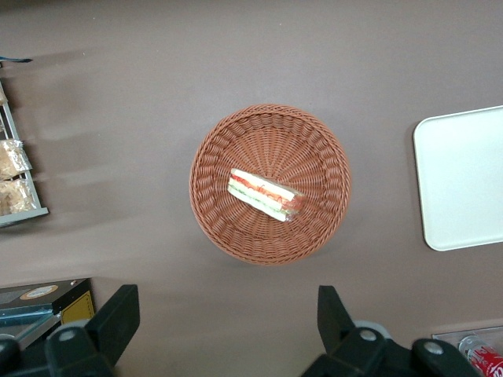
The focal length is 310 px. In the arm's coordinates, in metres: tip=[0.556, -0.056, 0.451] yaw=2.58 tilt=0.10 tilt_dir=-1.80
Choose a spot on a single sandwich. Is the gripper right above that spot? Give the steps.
Single sandwich: at (266, 195)
Going straight down, the gripper lands at: (252, 207)
Offset right in the image ≈ 0.023 m
Offset up in the image ≈ 0.023 m
Image right, in the arm's axes = (cos(yaw), sin(yaw)) = (cos(2.58), sin(2.58)) = (-0.846, 0.533)
Image up, in the arm's axes = (-sin(yaw), cos(yaw)) = (-0.533, -0.846)
Move = offset right · image right + offset up · image up = 0.023 · (-0.846, 0.533) + 0.023 · (-0.533, -0.846) = (-0.032, -0.007) m
Goal = tip + move = (0.556, -0.056) + (-0.032, -0.007) = (0.524, -0.063) m
Distance to move = √((-0.032)² + (-0.007)²) = 0.033 m
Lined up (within 0.02 m)? 0.033 ≥ 0.02, so no
